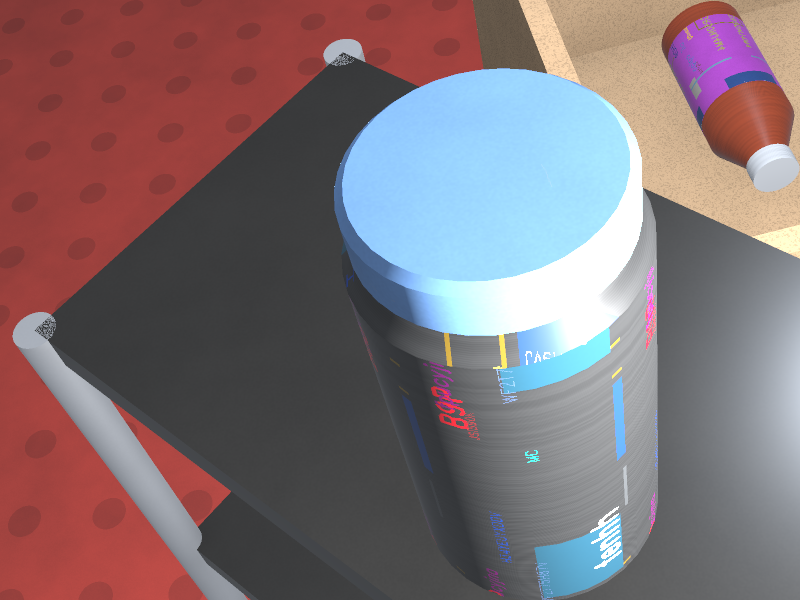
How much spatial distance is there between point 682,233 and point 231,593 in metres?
0.289

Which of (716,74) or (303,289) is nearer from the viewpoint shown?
(303,289)

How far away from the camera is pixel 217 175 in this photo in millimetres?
413

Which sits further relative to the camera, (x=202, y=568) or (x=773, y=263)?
(x=202, y=568)

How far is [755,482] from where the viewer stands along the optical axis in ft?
1.008

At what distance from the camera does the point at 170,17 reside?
1015 mm

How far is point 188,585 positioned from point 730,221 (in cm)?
41.3

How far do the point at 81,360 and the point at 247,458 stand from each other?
2.80 inches

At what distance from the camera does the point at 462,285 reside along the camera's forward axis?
0.198m

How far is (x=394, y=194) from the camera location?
213mm

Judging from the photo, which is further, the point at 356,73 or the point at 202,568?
the point at 202,568

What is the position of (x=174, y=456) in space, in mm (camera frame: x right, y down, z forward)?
(-142, 98, 738)

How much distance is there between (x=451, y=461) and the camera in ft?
0.801

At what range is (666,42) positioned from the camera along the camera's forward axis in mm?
829

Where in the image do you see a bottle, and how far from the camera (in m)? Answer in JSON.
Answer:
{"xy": [732, 92], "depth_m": 0.763}

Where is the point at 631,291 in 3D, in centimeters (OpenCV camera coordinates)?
(4.2, -0.2, 21.4)

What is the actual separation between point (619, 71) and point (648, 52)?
2.9 cm

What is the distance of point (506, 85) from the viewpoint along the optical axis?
0.225m
